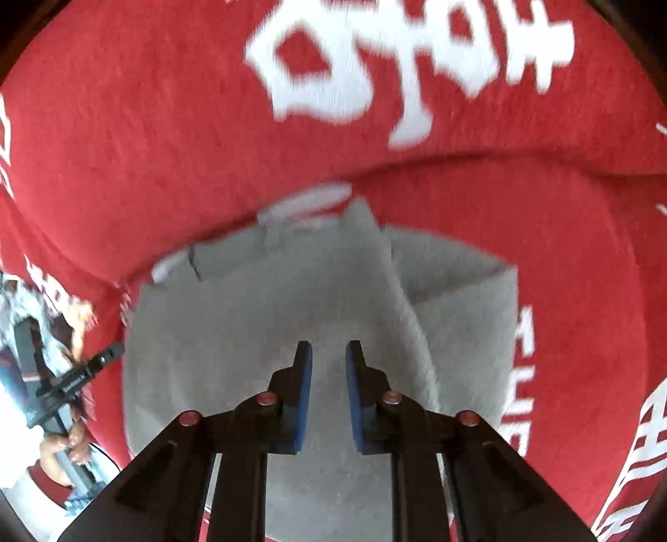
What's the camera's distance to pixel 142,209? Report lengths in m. That's 0.165 metres.
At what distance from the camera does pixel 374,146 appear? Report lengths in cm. Around 14.1 centimetres.
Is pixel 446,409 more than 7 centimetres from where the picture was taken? Yep.
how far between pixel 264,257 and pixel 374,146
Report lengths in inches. Estimated: 4.9 inches.
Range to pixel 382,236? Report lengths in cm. 17.0 centimetres.
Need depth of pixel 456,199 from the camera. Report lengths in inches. Around 6.4 inches.
